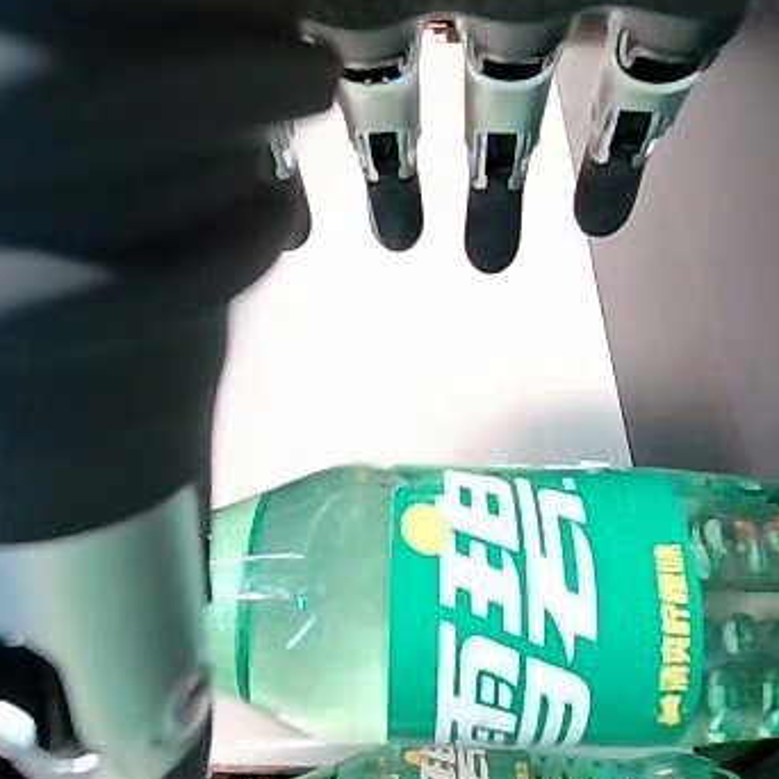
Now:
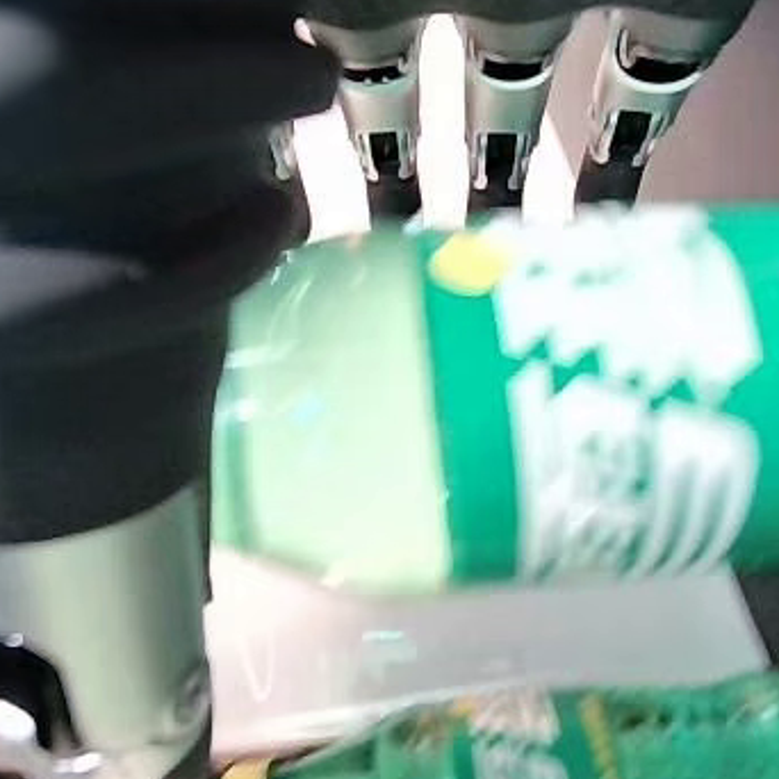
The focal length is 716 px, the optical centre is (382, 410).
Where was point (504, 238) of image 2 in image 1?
[448, 512]
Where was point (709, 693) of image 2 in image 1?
[630, 770]
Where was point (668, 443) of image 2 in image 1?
[533, 672]
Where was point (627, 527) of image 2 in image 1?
[503, 720]
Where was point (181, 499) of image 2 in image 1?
on the gripper
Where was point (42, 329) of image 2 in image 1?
on the gripper
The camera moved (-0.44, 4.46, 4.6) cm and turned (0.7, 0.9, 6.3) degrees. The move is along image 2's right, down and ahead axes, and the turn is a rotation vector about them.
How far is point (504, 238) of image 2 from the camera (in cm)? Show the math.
Same point in image 1: (448, 512)
Lens distortion: small
With the camera's turn undone = (448, 512) rotated by (-0.7, -0.9, -6.3) degrees = (448, 514)
Parallax in y = 514 - 238 = 276 px
Pixels from centre = 514 - 410 = 104 px
Depth = (focal length · move down - pixels from centre · move ahead) / parallax = (716 · 4.46 - 104 · 4.6) / 276 = (3193.36 - 478.4) / 276 = 2714.96 / 276 = 9.8 cm
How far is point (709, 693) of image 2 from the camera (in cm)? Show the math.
Same point in image 1: (630, 770)
Lens distortion: small
With the camera's turn undone = (630, 770) rotated by (-0.7, -0.9, -6.3) degrees = (657, 750)
Parallax in y = 750 - 693 = 57 px
Pixels from centre = 750 - 410 = 340 px
Depth = (focal length · move down - pixels from centre · move ahead) / parallax = (716 · 4.46 - 340 · 4.6) / 57 = (3193.36 - 1564) / 57 = 1629.36 / 57 = 28.6 cm
